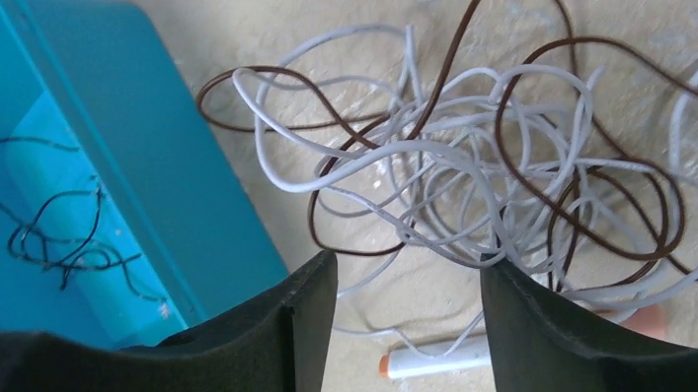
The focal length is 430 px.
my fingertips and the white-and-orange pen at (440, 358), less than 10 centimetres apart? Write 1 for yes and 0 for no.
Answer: 1
